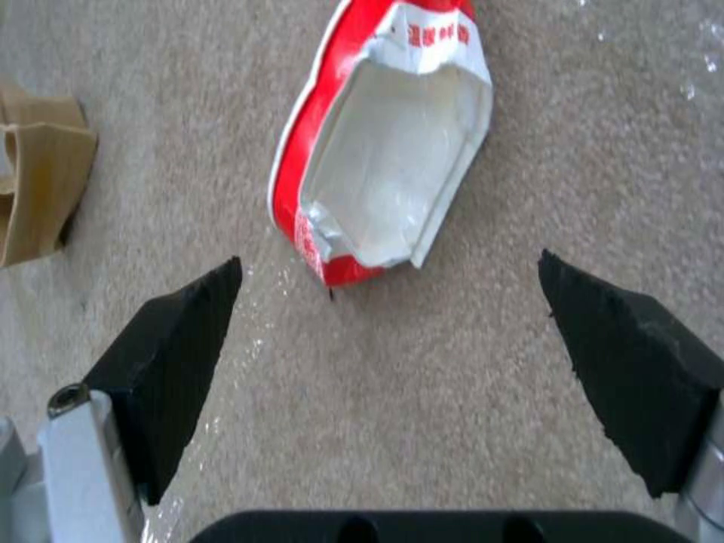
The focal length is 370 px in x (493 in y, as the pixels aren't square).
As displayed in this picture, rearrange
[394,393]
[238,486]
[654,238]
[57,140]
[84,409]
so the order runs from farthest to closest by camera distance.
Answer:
[57,140] → [238,486] → [394,393] → [654,238] → [84,409]

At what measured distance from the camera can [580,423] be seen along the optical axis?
0.151 m

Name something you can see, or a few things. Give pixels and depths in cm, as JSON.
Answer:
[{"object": "cup", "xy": [381, 143], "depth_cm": 17.0}, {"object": "brown cardboard scrap", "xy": [34, 181], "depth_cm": 36.6}]

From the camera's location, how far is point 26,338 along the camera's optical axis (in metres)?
0.478

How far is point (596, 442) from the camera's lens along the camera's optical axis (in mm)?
148

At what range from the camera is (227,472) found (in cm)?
26.5

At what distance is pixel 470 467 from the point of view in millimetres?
174

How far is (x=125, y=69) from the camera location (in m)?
0.351

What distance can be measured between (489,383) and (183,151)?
0.265 m

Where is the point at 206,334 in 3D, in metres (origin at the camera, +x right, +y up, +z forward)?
(-0.043, -0.013, 0.102)

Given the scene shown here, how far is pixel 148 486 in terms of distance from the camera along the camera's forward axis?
7.7cm

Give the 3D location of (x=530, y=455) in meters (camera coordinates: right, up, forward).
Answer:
(0.074, -0.061, 0.160)

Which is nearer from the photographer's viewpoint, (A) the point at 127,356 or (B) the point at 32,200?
(A) the point at 127,356

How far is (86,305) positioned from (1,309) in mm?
258

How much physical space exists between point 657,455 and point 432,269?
0.380 ft

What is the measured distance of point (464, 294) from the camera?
0.580ft

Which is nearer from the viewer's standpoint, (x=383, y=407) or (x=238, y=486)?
(x=383, y=407)

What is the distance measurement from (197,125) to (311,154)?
0.163m
